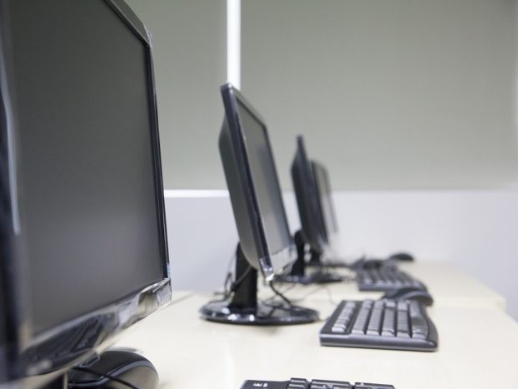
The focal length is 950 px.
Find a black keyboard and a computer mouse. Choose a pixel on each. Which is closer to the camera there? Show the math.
Black keyboard: pixel (381, 326), depth ~ 145.8 cm
Computer mouse: pixel (410, 295), depth ~ 180.3 cm
Compare the depths: 145.8 < 180.3
Answer: black keyboard
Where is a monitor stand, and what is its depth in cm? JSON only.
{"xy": [251, 303], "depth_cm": 164.9}
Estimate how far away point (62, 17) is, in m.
1.043
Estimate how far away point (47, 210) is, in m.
0.989
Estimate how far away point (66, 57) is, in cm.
104.7
